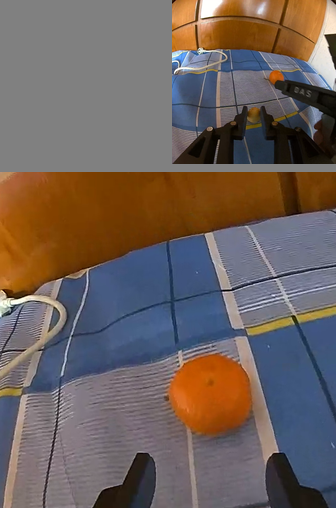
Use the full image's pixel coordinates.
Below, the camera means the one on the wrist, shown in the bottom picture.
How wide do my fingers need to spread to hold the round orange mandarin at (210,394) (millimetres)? about 40 millimetres
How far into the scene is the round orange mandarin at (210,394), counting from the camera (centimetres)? about 14.5 centimetres
